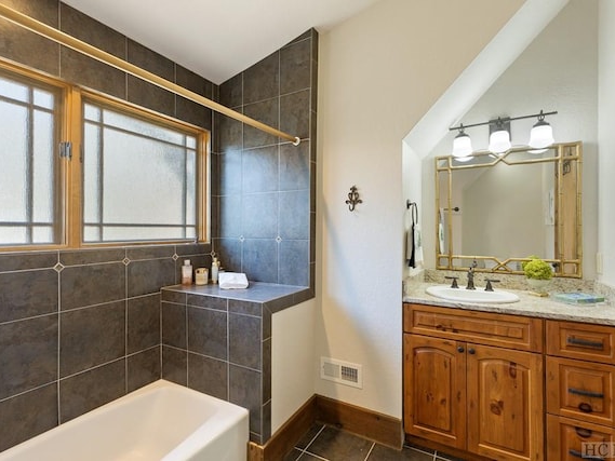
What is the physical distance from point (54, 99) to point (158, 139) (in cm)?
61

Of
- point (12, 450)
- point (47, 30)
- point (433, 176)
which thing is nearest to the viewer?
point (47, 30)

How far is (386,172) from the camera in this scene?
6.49ft

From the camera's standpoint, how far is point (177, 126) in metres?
2.30

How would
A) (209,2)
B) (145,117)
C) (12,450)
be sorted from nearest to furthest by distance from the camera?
(12,450) < (209,2) < (145,117)

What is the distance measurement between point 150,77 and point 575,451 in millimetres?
2651

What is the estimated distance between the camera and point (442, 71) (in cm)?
183

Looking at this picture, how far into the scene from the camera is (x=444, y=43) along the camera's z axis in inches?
72.0

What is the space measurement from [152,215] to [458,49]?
218 cm

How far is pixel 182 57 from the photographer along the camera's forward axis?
2160 mm

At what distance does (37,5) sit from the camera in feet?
4.94

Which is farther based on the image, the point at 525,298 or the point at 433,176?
the point at 433,176

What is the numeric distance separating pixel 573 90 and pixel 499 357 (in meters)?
1.79

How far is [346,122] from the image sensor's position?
211 centimetres

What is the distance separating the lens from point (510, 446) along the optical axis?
166 cm

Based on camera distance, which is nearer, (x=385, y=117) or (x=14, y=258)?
(x=14, y=258)

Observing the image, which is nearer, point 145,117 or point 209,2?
point 209,2

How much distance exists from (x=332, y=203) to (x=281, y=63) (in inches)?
42.7

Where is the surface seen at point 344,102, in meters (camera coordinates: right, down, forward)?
(0.25, -0.88, 2.12)

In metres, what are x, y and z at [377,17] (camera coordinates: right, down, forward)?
(0.45, -1.38, 2.02)

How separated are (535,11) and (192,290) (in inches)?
106

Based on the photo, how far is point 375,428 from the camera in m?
1.98

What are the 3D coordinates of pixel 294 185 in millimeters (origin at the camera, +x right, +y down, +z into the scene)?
(-92, -317, 2181)
